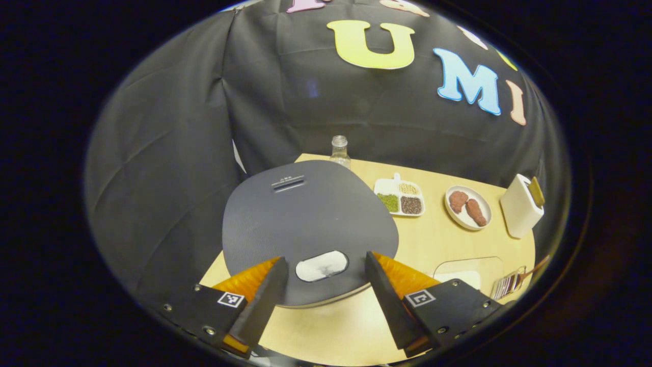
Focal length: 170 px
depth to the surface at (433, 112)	0.493 meters
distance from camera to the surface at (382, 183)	0.575 meters
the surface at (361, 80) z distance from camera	0.483 meters
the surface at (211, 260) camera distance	0.669 meters
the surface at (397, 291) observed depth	0.079 meters
